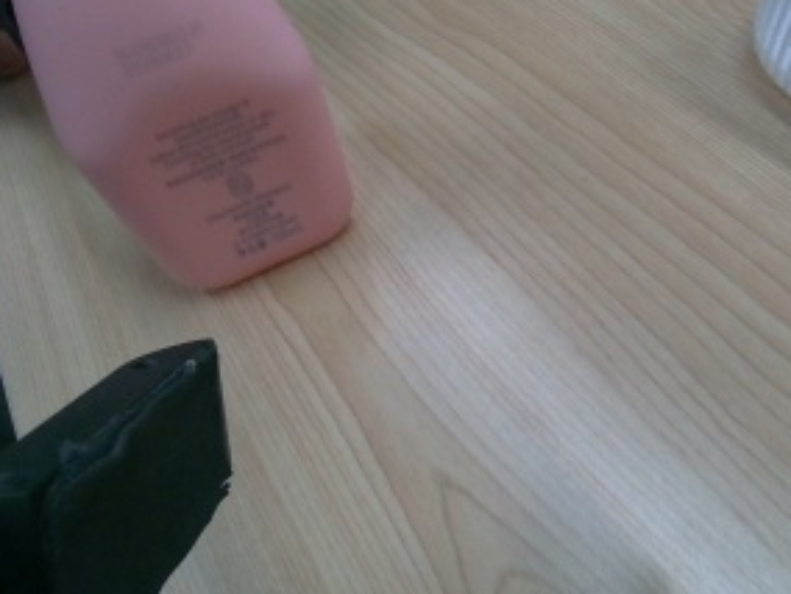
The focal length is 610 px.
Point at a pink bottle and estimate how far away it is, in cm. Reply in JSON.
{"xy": [193, 126], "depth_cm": 15.7}
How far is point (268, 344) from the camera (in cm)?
19.6
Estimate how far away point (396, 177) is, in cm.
23.3
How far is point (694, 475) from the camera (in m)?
0.16
